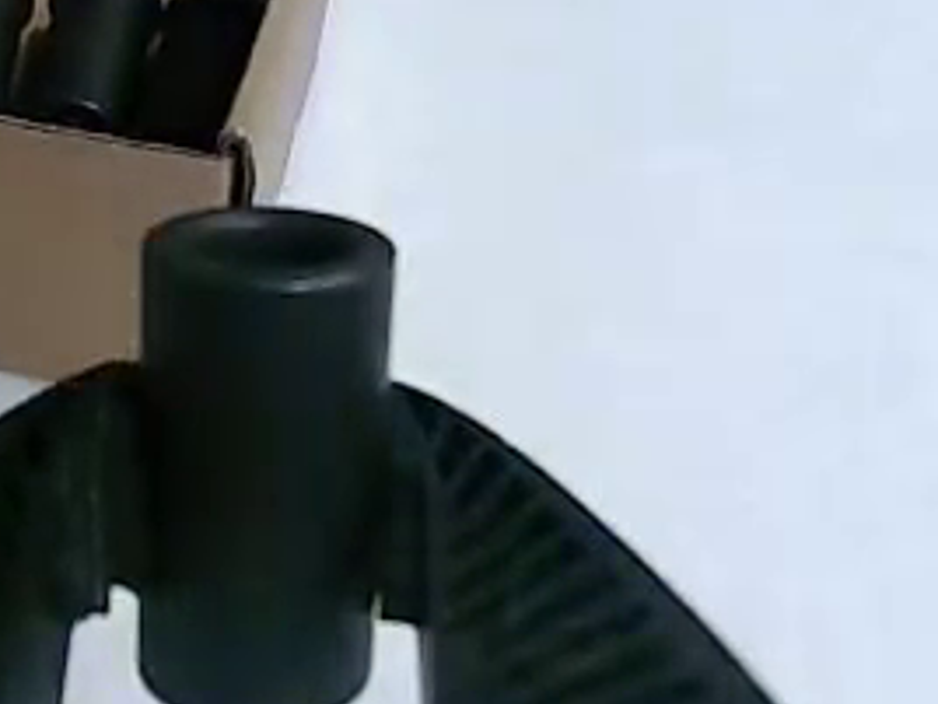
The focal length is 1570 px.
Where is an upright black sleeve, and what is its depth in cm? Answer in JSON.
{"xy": [264, 362], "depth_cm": 11.9}
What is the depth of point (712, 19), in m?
0.34
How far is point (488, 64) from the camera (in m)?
0.33
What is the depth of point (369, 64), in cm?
32.1
